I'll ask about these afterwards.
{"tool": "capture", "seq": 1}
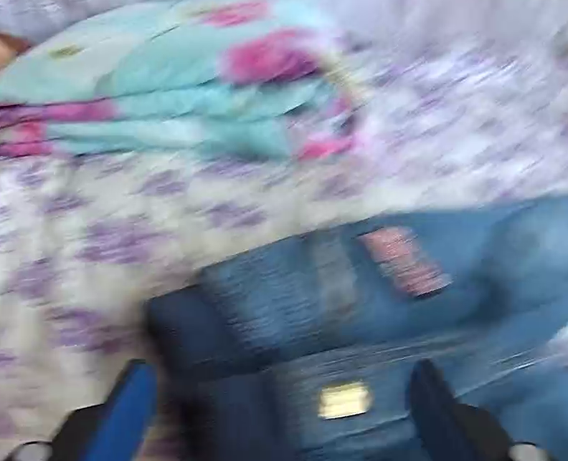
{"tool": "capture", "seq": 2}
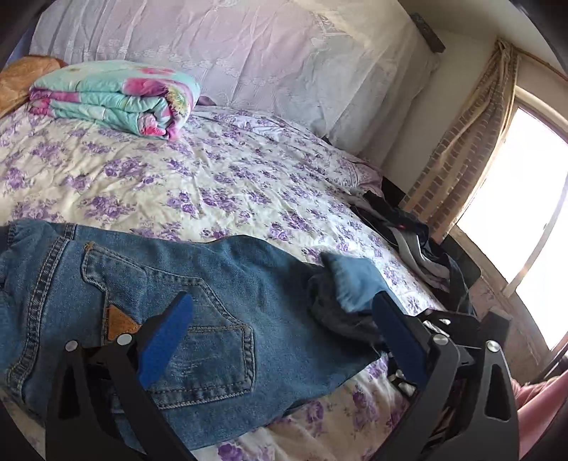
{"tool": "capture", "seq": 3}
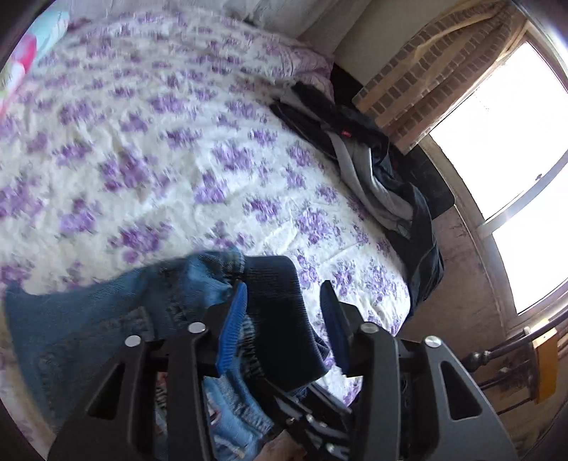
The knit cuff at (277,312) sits 12.9 cm from the camera.
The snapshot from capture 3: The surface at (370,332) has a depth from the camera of 6.8 cm.
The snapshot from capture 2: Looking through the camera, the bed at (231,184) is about 39.7 cm away.
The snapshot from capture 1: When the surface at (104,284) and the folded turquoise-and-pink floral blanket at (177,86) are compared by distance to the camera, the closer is the surface at (104,284).
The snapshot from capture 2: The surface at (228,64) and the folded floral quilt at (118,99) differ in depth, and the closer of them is the folded floral quilt at (118,99).
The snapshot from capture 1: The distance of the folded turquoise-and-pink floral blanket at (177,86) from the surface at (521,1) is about 71.4 cm.
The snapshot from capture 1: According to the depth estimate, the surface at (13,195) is 34.5 cm from the camera.
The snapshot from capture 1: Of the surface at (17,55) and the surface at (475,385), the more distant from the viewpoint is the surface at (17,55).
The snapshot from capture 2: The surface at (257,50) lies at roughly 60.3 cm from the camera.
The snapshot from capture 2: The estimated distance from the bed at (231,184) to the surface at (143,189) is 18.8 cm.
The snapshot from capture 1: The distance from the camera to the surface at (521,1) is 69.7 cm.
